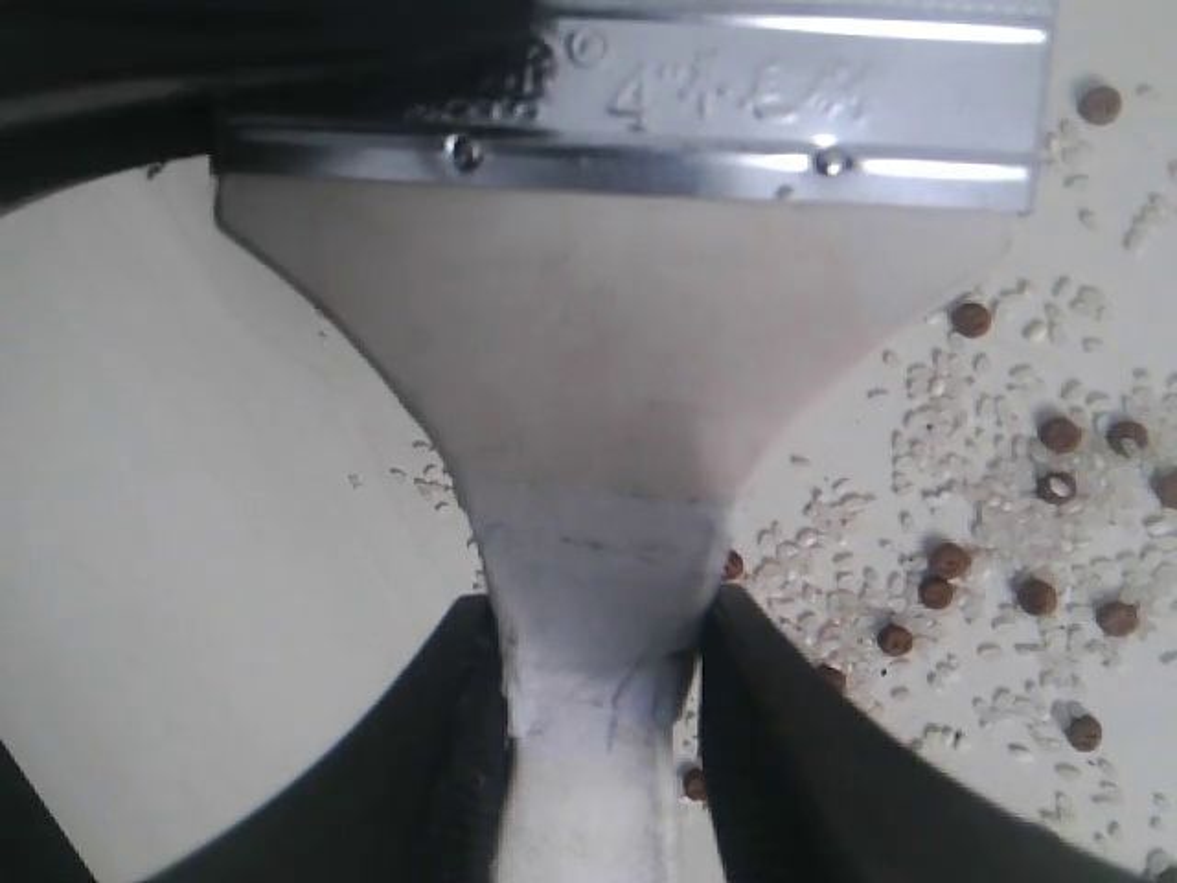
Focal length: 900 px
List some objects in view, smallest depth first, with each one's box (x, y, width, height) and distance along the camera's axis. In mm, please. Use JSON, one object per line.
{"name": "brown round bead", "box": [1078, 85, 46, 42], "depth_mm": 192}
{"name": "brown round bead", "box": [1155, 469, 22, 41], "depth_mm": 195}
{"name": "brown round bead", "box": [1107, 419, 42, 37], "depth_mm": 196}
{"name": "brown round bead", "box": [1096, 602, 42, 36], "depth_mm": 200}
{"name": "brown round bead", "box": [1037, 416, 46, 38], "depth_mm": 200}
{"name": "brown round bead", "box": [1035, 473, 43, 33], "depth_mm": 201}
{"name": "brown round bead", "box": [1019, 578, 38, 38], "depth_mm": 203}
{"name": "brown round bead", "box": [951, 302, 42, 36], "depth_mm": 204}
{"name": "brown round bead", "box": [1067, 714, 36, 38], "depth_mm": 206}
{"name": "brown round bead", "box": [929, 543, 44, 36], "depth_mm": 211}
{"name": "brown round bead", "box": [918, 574, 36, 37], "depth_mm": 213}
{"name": "brown round bead", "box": [877, 624, 37, 33], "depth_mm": 215}
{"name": "brown round bead", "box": [723, 550, 22, 31], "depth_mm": 227}
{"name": "brown round bead", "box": [682, 765, 26, 37], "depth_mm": 237}

